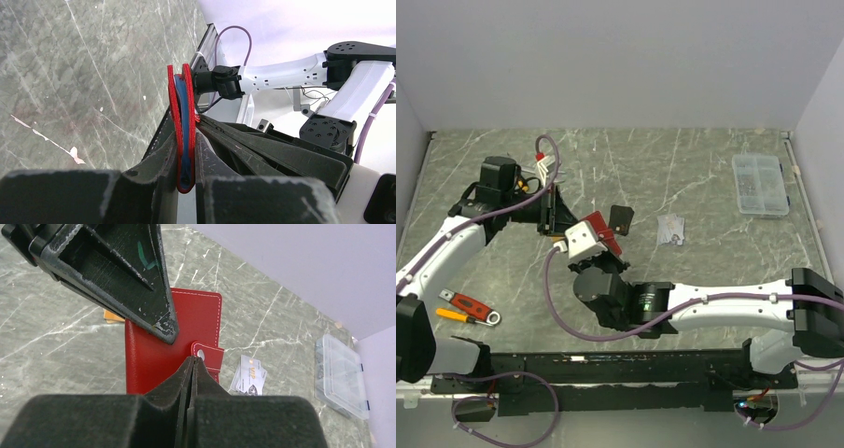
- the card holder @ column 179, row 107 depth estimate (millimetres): 120
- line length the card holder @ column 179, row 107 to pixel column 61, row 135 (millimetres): 244
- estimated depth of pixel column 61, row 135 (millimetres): 281
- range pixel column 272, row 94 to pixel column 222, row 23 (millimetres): 594
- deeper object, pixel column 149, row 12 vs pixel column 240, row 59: pixel column 240, row 59
